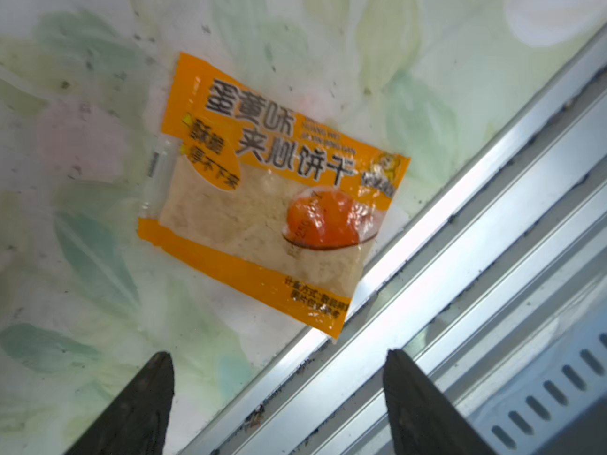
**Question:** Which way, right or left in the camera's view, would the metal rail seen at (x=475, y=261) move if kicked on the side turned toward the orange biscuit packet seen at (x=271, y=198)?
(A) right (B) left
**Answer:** (A) right

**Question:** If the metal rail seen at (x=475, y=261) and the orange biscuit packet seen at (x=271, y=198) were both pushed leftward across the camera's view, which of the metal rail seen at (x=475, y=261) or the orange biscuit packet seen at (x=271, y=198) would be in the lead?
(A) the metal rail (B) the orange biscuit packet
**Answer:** (B) the orange biscuit packet

